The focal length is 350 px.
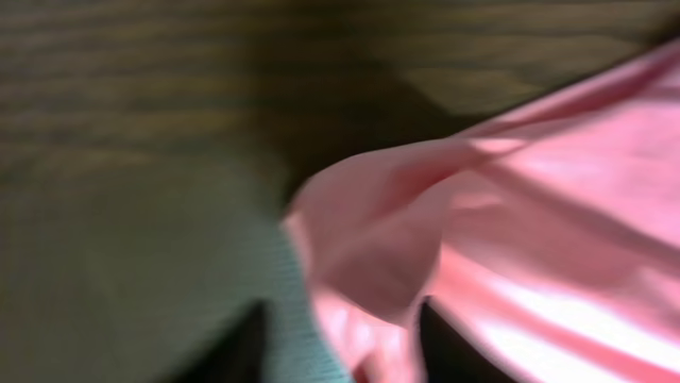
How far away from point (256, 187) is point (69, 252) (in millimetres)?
93

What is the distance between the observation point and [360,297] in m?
0.16

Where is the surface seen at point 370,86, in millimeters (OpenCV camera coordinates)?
(12, -46, 150)

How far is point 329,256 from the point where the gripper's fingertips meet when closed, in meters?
0.06

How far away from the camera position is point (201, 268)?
0.528 feet

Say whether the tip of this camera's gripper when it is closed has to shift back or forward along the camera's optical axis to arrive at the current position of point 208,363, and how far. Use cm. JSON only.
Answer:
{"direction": "back", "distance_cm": 3.5}

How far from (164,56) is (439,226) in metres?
0.14

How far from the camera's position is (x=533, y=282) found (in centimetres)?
16.0

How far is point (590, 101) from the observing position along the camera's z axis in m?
0.15

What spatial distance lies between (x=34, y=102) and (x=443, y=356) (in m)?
0.19

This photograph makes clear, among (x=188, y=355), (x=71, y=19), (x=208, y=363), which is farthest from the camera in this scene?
(x=188, y=355)

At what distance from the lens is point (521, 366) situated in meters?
0.17

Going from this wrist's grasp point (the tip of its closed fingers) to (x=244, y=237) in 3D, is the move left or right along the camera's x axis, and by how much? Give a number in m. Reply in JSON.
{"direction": "left", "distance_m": 0.044}

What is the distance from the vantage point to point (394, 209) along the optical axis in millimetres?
156

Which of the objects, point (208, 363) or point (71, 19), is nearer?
point (208, 363)

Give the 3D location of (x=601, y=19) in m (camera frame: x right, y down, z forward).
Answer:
(0.112, -0.075, 0.148)

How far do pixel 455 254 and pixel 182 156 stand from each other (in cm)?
13.1

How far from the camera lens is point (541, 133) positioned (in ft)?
0.50

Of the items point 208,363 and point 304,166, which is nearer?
point 208,363

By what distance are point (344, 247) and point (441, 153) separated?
0.06 metres

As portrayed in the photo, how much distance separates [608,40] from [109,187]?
0.756 feet

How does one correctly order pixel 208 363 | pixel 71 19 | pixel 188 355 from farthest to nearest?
pixel 188 355 → pixel 71 19 → pixel 208 363

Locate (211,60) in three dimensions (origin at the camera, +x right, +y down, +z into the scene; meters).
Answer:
(-0.056, -0.057, 0.148)

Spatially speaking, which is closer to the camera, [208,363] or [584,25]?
[208,363]

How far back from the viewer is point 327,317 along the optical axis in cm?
16.2

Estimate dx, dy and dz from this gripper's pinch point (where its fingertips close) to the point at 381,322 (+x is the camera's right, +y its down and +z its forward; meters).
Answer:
(0.020, 0.028, 0.067)

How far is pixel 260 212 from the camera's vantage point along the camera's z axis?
0.16 m
